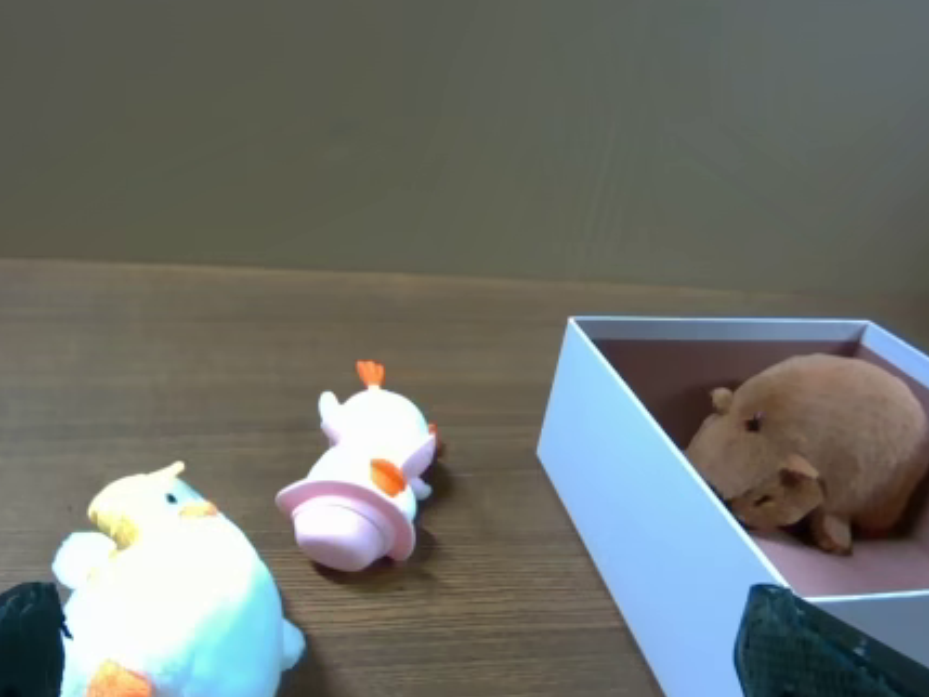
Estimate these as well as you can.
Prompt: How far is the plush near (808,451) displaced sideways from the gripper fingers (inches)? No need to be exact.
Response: From here, 8 in to the right.

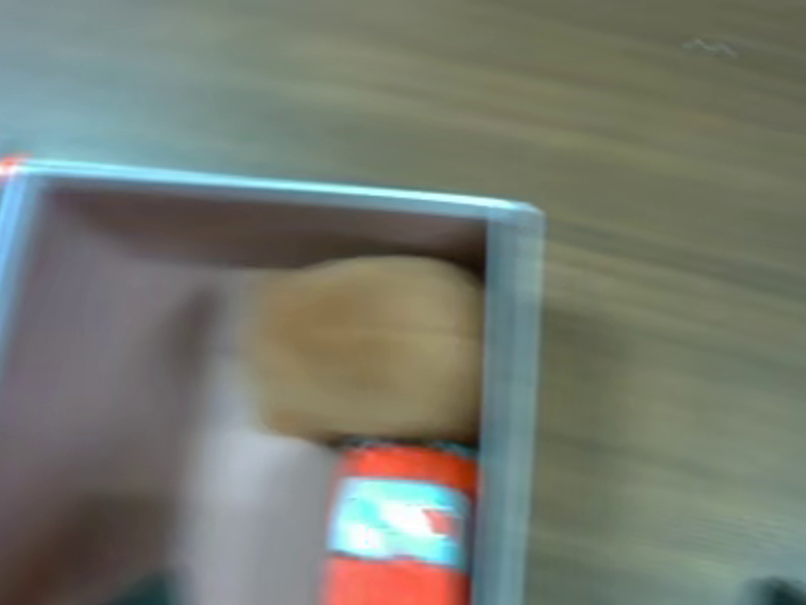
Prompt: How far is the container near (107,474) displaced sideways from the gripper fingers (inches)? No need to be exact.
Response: From here, 7 in to the left.

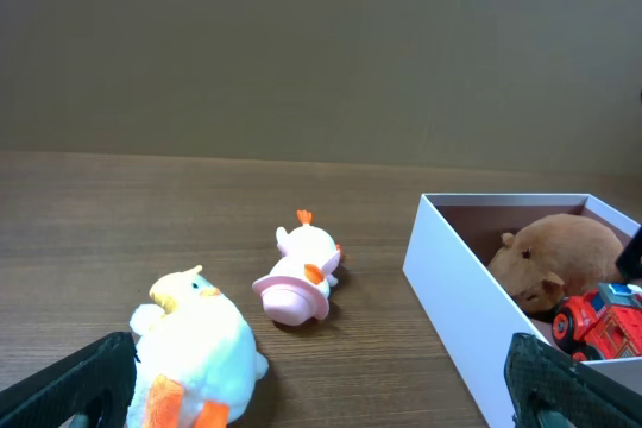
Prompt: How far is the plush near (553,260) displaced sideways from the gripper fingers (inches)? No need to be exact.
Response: From here, 8 in to the right.

